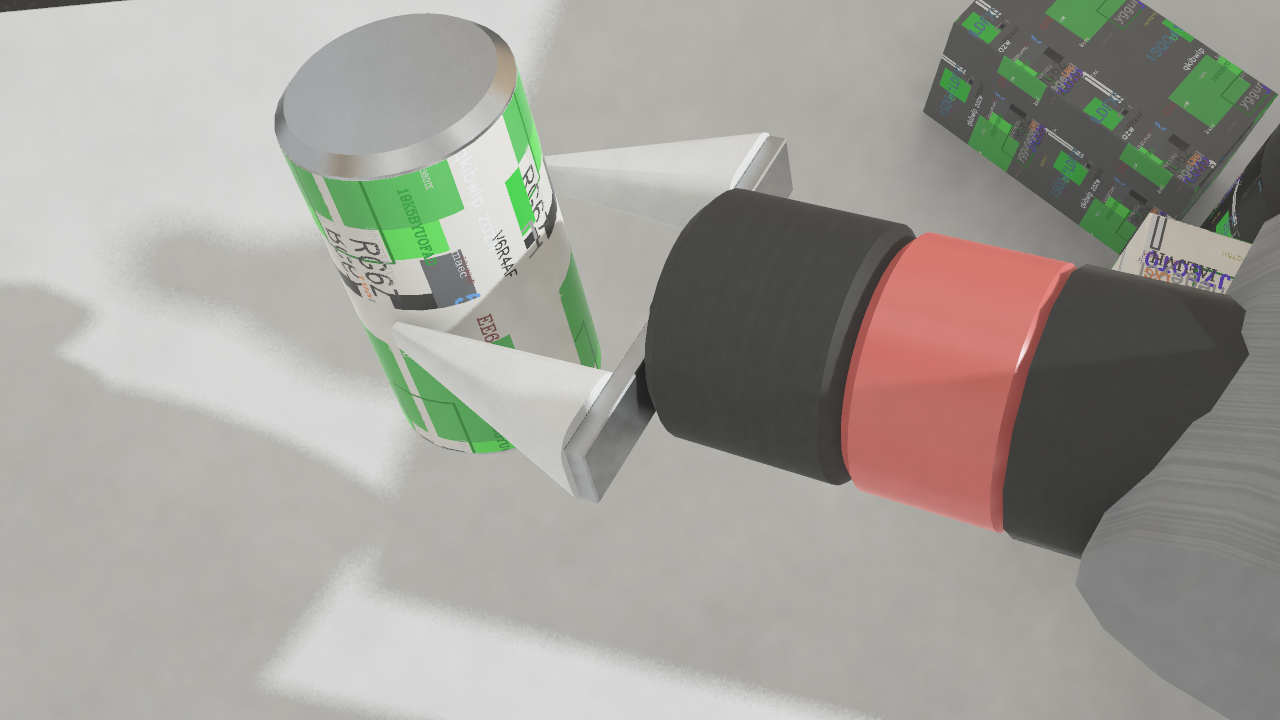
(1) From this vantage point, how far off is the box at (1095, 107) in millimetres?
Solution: approx. 650 millimeters
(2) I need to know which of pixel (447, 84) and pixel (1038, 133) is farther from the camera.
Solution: pixel (1038, 133)
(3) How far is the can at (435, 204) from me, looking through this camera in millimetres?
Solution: approx. 388 millimeters
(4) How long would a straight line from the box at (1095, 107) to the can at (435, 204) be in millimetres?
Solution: approx. 367 millimeters
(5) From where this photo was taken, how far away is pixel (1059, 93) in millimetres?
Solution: approx. 653 millimeters
